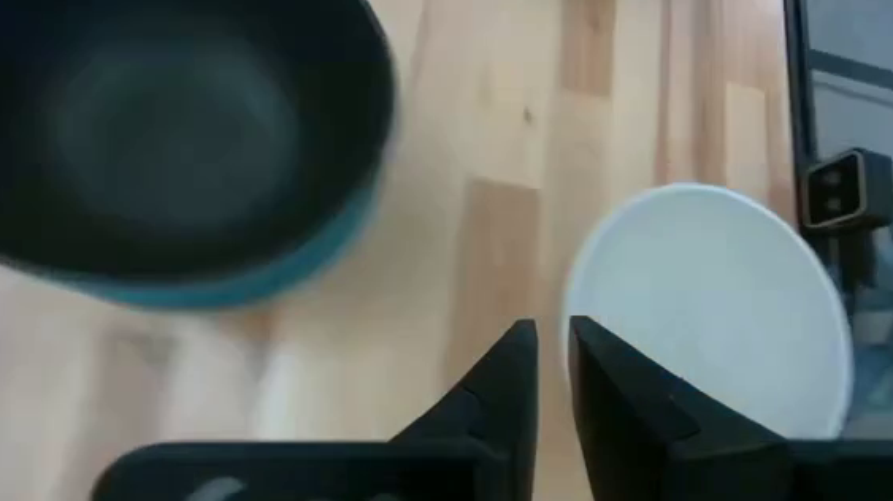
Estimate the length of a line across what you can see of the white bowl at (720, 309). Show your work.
Physical size ≈ 14.5 cm
Edge pixels: (598, 225), (853, 364)
Apparent size = √((853 − 598)² + (364 − 225)²) = 290 px
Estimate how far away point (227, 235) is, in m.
0.202
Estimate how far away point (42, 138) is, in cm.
18.1
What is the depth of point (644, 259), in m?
0.294
